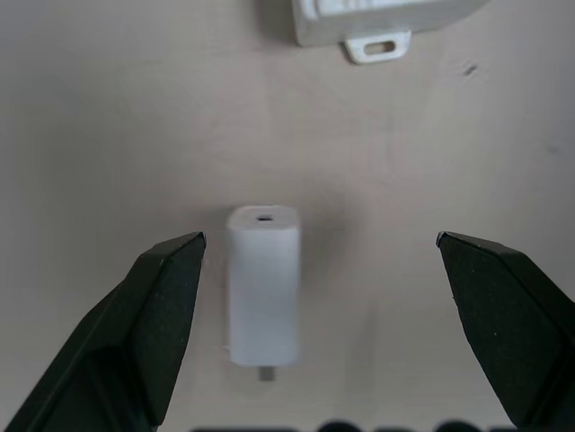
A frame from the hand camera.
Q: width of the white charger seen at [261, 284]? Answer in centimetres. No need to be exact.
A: Around 2 centimetres, I'd say.
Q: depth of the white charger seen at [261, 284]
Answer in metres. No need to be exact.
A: About 0.11 metres from the camera.
